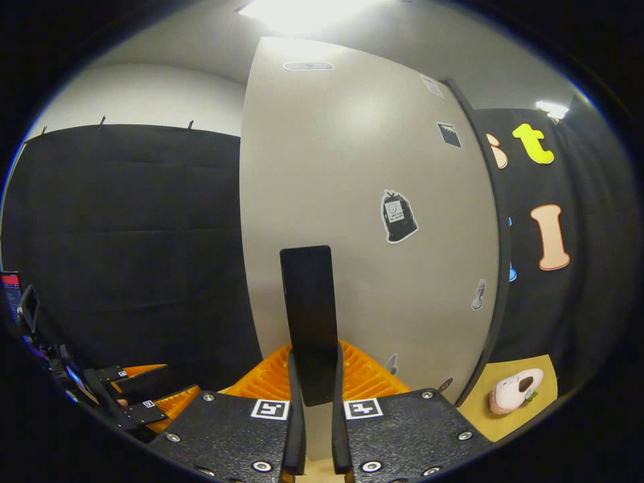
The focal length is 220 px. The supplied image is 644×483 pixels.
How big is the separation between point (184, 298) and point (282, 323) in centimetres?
67.7

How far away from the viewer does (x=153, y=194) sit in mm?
556

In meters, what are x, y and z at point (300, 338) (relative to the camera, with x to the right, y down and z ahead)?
(-0.012, 0.066, 0.116)

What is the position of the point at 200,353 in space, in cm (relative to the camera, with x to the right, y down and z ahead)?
(-46.1, 47.9, 61.3)

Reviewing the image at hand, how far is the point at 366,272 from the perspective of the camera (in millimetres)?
170

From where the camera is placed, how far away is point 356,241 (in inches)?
6.64

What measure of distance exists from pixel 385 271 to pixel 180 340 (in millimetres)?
781

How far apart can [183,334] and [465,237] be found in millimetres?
850

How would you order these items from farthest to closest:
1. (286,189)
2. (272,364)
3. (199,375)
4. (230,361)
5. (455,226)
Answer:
(230,361) > (199,375) > (455,226) > (286,189) > (272,364)

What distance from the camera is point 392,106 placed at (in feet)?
0.62

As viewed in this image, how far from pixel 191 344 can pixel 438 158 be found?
903mm

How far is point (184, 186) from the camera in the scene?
653 millimetres

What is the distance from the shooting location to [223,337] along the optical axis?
70.2cm

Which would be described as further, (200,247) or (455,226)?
(200,247)

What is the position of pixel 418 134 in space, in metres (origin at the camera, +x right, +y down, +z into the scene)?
(0.107, -0.135, 0.193)

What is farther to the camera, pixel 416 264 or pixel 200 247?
pixel 200 247

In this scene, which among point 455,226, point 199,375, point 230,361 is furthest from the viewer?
point 230,361

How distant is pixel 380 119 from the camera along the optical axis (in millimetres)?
183

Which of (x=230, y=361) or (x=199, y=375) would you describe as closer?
(x=199, y=375)

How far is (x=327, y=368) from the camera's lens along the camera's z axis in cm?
11.8

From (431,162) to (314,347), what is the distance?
22.3 cm

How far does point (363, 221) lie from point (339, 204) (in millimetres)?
25

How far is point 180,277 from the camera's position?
24.38 inches
